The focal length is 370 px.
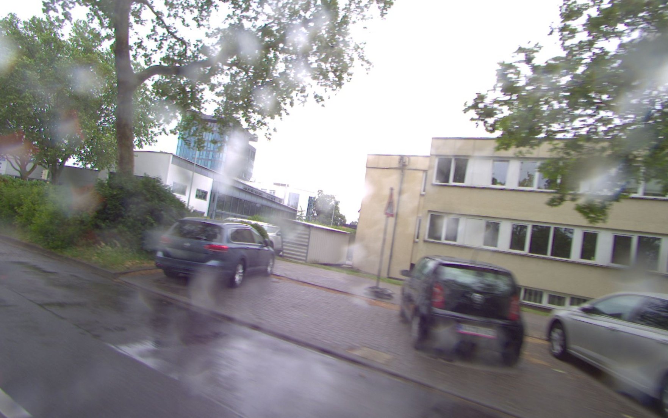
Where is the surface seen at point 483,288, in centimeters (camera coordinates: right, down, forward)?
(230, 117, 572)

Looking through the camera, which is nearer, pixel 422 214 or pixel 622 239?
pixel 622 239

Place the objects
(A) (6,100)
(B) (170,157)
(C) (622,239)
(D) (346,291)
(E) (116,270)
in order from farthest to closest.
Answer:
(B) (170,157)
(A) (6,100)
(C) (622,239)
(D) (346,291)
(E) (116,270)

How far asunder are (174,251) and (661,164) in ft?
36.1

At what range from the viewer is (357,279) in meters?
14.2

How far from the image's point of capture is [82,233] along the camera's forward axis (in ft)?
33.3

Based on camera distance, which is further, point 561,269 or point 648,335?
point 561,269

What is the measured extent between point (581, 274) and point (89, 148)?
46.5 m

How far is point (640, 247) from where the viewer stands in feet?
59.1

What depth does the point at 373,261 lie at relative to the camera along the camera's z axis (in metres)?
23.9

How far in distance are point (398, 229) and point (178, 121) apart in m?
14.2

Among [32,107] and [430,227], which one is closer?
[430,227]

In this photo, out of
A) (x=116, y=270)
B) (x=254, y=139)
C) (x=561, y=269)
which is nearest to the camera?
(x=116, y=270)

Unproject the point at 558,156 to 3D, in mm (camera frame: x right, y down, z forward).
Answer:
(5123, -1136, 8658)

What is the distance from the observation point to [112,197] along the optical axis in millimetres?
10780

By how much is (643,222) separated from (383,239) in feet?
41.8

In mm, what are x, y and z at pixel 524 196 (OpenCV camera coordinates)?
(8606, -525, 17004)

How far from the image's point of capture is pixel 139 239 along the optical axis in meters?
10.1

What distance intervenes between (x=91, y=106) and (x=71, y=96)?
5.76 ft

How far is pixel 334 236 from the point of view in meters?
22.2

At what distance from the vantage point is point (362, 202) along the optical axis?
24.8 metres

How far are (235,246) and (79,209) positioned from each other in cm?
562

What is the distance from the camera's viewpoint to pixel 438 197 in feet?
61.9
